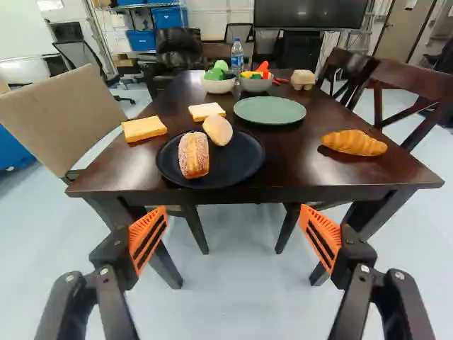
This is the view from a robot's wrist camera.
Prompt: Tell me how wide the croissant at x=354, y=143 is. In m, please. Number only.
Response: 0.057

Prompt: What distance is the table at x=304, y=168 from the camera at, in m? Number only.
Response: 0.349

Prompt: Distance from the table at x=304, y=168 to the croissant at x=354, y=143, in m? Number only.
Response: 0.137

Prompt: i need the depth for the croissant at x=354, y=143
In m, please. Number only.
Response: 0.373

